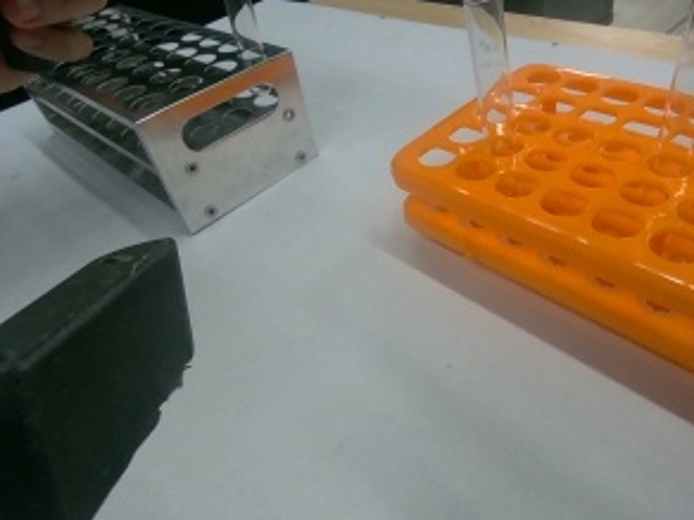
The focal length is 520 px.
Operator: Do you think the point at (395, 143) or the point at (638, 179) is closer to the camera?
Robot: the point at (638, 179)
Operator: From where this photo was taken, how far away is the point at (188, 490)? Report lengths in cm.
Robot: Estimated at 19.7 cm.
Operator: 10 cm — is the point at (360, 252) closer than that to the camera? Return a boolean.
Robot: false
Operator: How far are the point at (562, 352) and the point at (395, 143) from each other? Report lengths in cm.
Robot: I get 19.5 cm.
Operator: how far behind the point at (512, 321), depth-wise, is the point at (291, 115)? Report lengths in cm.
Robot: The point at (291, 115) sits 10.9 cm further back.
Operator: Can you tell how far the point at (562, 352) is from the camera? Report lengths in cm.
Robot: 20.3 cm, roughly.
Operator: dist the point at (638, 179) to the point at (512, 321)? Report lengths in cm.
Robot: Just about 7.9 cm.
